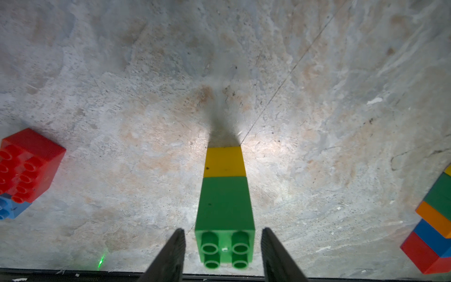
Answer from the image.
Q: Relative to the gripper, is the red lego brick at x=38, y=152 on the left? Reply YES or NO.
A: YES
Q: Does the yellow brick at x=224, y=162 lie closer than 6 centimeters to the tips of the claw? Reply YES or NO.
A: YES
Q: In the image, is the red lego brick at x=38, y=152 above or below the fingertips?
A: above
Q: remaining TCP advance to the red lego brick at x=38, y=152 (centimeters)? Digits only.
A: 5.4
